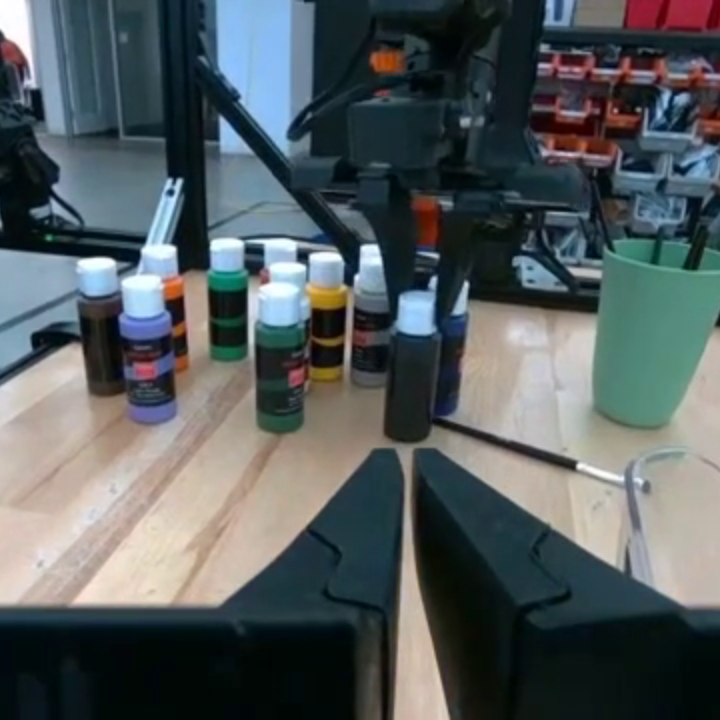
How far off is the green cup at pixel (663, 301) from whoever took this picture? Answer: I'd estimate 42.2 cm.
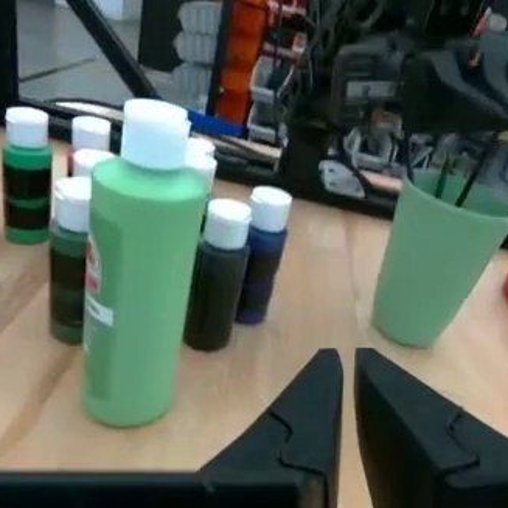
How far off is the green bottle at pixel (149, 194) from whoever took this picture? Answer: I'd estimate 20.3 cm.
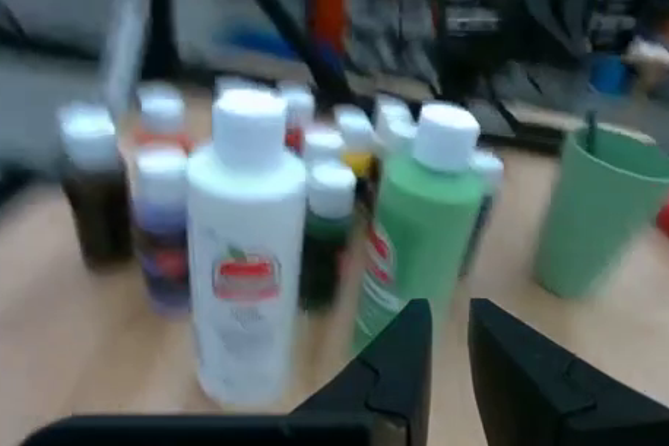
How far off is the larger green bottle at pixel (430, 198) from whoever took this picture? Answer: I'd estimate 20.4 cm.
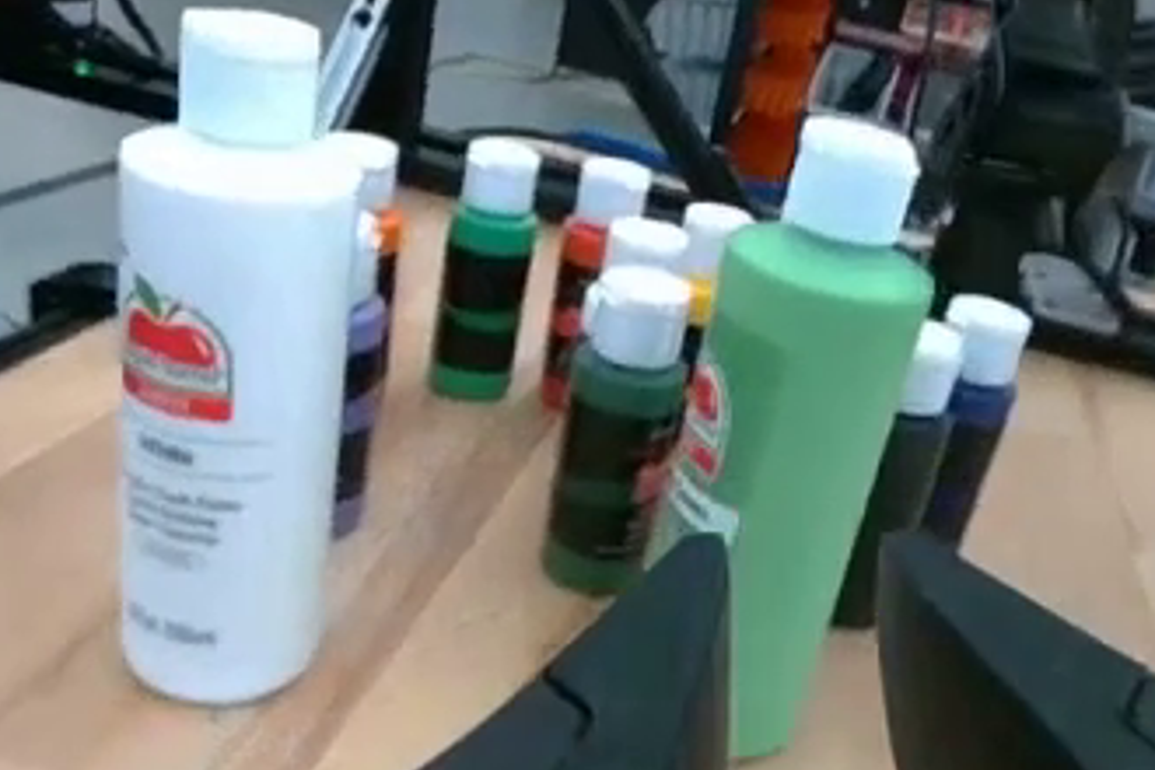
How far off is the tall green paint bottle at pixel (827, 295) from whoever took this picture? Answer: I'd estimate 24.2 cm.
